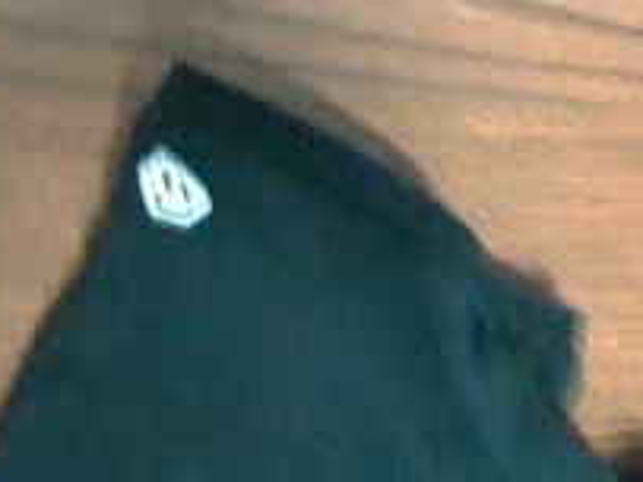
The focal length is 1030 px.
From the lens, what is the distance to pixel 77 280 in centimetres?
26.8

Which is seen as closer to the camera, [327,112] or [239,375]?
[239,375]

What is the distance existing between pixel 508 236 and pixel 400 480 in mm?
79

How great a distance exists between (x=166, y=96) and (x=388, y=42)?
2.73 inches

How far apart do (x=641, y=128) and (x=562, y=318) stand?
2.72 inches

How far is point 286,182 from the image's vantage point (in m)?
0.286

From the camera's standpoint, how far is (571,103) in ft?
1.049

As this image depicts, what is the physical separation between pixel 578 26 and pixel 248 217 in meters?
0.126

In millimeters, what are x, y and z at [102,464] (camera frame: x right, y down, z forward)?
(-55, 57, 259)

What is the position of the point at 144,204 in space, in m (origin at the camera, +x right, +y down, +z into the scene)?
(-0.048, -0.010, 0.276)

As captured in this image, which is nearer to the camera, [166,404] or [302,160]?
[166,404]

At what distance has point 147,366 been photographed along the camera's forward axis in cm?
26.7

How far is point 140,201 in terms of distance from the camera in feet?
0.907

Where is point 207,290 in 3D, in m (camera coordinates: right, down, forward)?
(-0.031, 0.013, 0.275)

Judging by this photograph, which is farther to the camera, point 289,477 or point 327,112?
point 327,112

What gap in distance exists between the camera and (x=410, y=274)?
11.37 inches

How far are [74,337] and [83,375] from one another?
0.010 metres

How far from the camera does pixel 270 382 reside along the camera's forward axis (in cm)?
27.4

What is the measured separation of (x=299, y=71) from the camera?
0.979ft

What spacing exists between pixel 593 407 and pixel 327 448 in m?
0.082

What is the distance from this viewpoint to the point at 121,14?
0.947 feet
